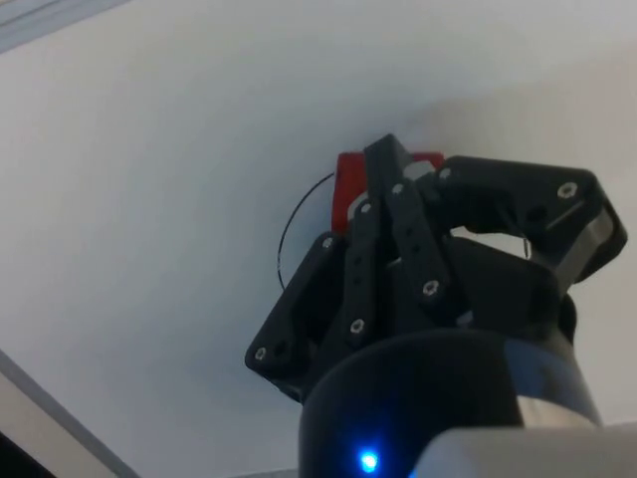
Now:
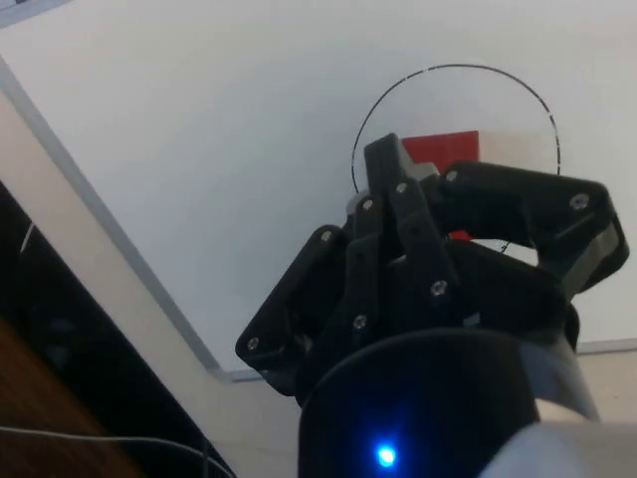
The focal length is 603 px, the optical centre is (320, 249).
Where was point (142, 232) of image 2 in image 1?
[28, 355]
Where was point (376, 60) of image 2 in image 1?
[294, 154]
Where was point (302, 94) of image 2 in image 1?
[205, 196]
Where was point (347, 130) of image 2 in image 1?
[268, 234]
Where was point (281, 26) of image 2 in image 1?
[167, 120]
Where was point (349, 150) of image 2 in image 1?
[273, 255]
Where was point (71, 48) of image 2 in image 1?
out of view
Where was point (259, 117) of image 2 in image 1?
[154, 223]
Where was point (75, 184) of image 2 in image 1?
out of view
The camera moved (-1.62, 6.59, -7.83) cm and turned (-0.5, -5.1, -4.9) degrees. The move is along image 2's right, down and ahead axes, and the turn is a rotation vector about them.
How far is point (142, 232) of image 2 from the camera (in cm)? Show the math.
In image 1: (28, 355)
Lens distortion: small
Without the rotation = (28, 355) rotated by (0.5, 5.1, 4.9) degrees = (85, 324)
Parallax in y = 324 - 232 = 92 px
Pixels from centre = 324 - 249 = 75 px
Depth = (focal length × move down - pixels from centre × move ahead) / parallax = (603 × 6.59 - 75 × (-7.83)) / 92 = (3973.77 - (-587.25)) / 92 = 4561.02 / 92 = 49.6 cm
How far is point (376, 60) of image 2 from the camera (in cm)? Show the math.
In image 1: (294, 154)
Lens distortion: small
Without the rotation = (294, 154) rotated by (0.5, 5.1, 4.9) degrees = (356, 149)
Parallax in y = 149 - 60 = 89 px
Pixels from centre = 149 - 249 = -100 px
Depth = (focal length × move down - pixels from centre × move ahead) / parallax = (603 × 6.59 - (-100) × (-7.83)) / 89 = (3973.77 - 783) / 89 = 3190.77 / 89 = 35.9 cm
